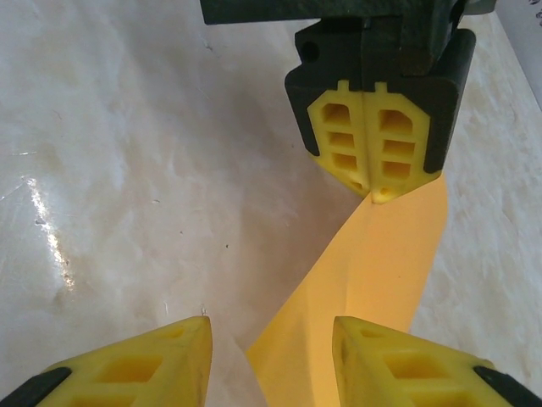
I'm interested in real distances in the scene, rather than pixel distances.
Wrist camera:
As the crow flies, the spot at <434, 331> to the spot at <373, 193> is 134 millimeters.
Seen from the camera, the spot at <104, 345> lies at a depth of 116 millimeters.
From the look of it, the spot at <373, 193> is 137 millimeters from the camera.
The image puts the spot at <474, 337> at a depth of 239 millimeters.
